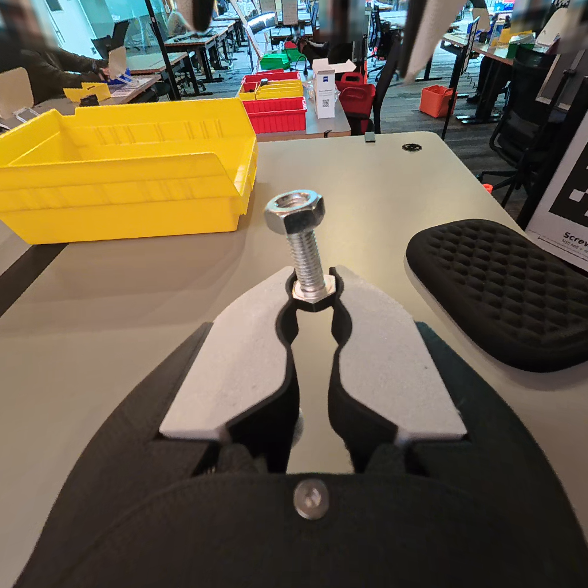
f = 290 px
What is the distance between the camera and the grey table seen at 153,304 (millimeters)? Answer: 308
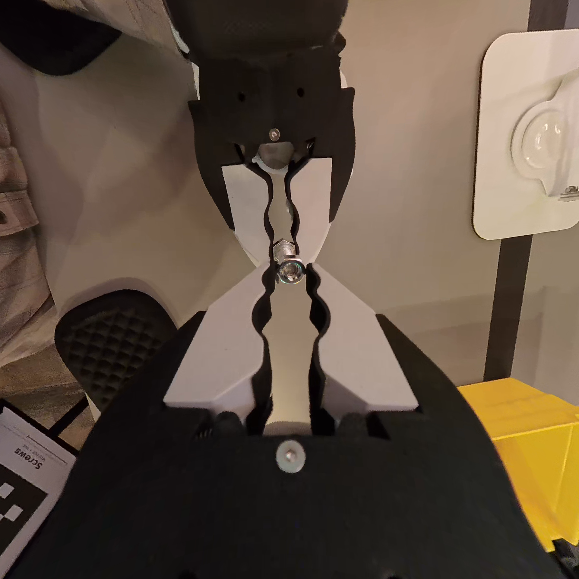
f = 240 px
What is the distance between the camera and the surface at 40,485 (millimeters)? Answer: 477
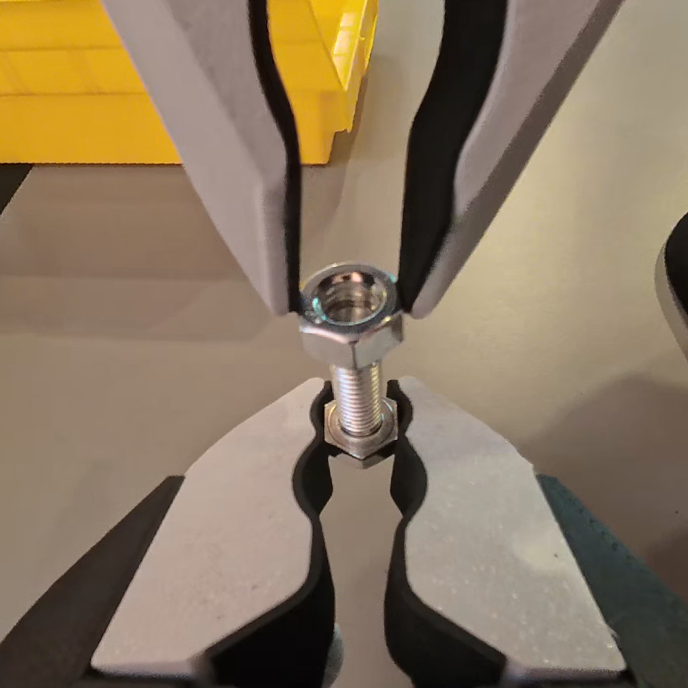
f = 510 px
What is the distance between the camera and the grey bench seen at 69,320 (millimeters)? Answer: 309
